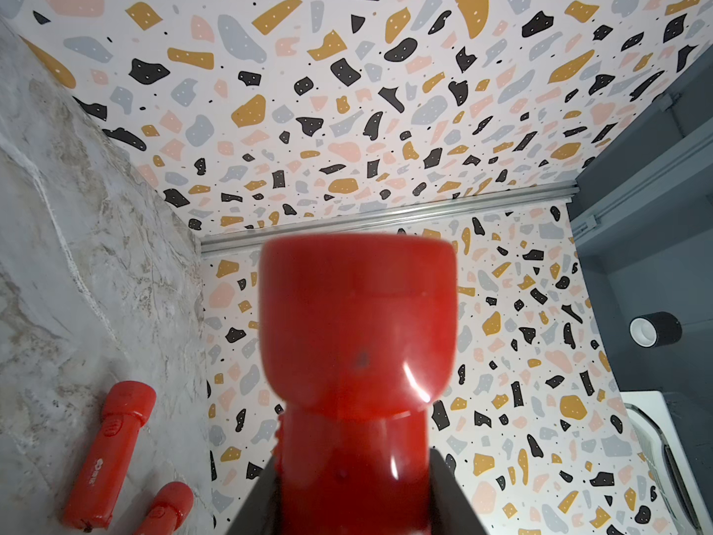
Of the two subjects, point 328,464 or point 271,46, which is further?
point 271,46

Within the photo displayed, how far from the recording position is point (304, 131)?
54.2 centimetres

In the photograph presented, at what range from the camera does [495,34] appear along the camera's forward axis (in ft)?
1.52

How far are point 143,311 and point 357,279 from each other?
1.611ft

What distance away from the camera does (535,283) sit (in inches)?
33.61

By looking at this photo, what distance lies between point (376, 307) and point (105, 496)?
361mm

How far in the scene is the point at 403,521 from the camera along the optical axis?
68mm

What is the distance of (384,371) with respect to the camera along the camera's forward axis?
0.06 metres

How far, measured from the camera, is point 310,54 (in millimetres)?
429

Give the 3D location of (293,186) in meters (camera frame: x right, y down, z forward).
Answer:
(-0.126, -0.148, 0.661)

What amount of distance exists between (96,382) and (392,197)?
62.5 centimetres

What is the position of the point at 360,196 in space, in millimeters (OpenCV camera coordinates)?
(8, -144, 746)

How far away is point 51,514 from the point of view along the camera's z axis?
259mm

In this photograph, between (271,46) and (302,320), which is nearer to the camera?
(302,320)

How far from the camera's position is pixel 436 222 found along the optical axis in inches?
33.81

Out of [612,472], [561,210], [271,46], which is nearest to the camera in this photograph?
[271,46]

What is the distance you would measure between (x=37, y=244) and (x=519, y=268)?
0.90m

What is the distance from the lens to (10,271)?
0.859 ft

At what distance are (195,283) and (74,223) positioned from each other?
1.059ft

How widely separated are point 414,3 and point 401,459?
0.47 m

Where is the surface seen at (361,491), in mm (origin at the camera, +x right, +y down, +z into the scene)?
(1, 42, 65)

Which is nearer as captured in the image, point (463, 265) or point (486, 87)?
point (486, 87)

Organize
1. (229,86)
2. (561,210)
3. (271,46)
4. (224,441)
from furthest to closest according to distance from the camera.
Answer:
1. (561,210)
2. (224,441)
3. (229,86)
4. (271,46)
